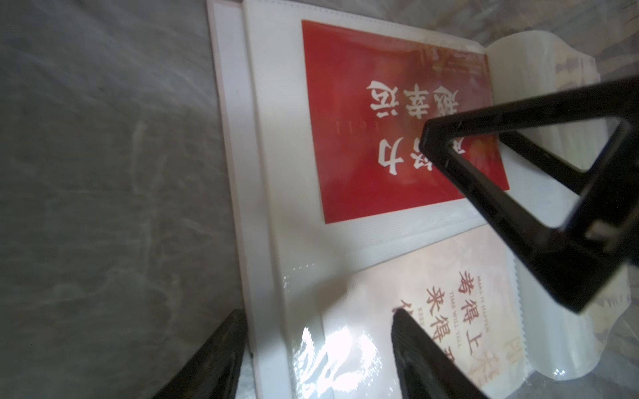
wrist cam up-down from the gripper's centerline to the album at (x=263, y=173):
2.0 inches up
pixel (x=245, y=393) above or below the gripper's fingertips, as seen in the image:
below
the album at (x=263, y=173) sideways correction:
1.0 inches to the left
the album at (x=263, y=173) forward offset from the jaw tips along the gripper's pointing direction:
1.4 inches
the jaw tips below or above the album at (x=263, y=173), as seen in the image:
below
